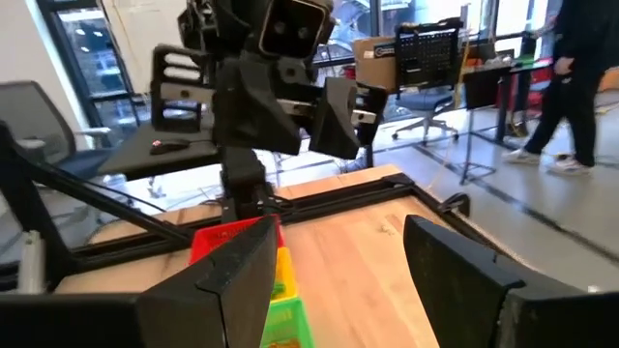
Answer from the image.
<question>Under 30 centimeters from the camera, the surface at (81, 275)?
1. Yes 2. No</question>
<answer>2</answer>
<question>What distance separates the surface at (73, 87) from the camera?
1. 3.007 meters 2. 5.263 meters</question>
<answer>1</answer>
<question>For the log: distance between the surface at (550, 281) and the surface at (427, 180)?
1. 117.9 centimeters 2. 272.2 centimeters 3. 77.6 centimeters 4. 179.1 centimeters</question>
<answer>2</answer>
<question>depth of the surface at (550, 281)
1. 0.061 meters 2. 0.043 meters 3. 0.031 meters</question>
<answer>1</answer>
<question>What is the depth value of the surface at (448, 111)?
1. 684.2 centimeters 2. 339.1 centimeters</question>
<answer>2</answer>
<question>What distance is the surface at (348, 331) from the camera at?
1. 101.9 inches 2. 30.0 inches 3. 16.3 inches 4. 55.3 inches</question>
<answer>3</answer>
